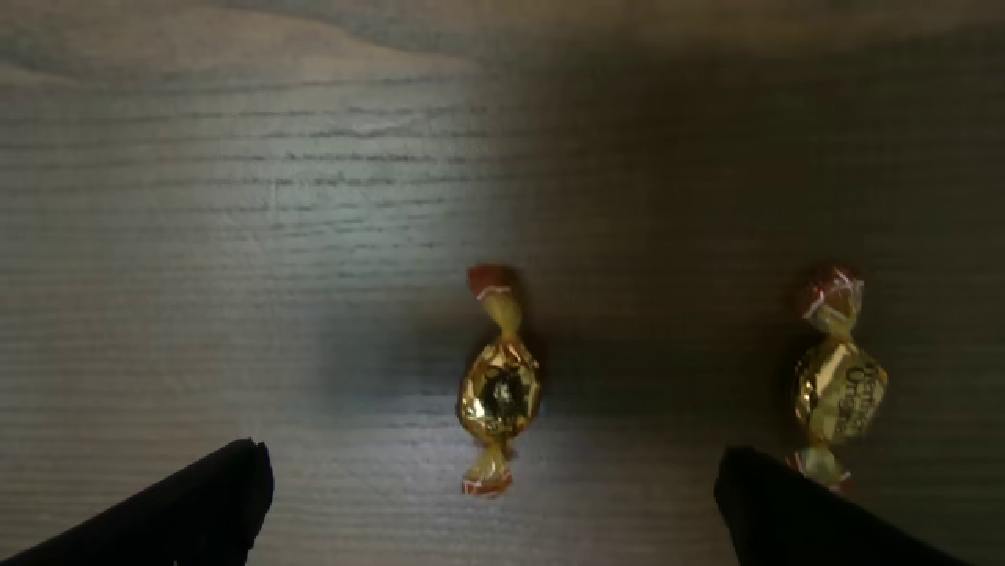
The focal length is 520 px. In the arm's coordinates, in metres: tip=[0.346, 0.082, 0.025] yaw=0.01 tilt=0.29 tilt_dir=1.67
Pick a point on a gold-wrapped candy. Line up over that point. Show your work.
Gold-wrapped candy: pixel (500, 385)
Spot straight below the gripper: (505, 392)
Offset right in the picture ≈ -0.001 m
Offset up in the picture ≈ 0.001 m
Picture right, in the arm's axes = (cos(yaw), sin(yaw)) = (cos(0.01), sin(0.01)) = (1.000, 0.010)
Picture up, in the arm's axes = (-sin(yaw), cos(yaw)) = (-0.010, 1.000)
Move = offset right × picture right + offset up × picture up = -0.001 × (1.000, 0.010) + 0.001 × (-0.010, 1.000) = (-0.001, 0.001) m
Target = tip + move = (0.346, 0.082) + (-0.001, 0.001) = (0.345, 0.083) m
Length of the move = √((-0.001)² + 0.001²) = 0.001 m
Lined up before the move (within 0.02 m)? 0.001 < 0.02, so yes
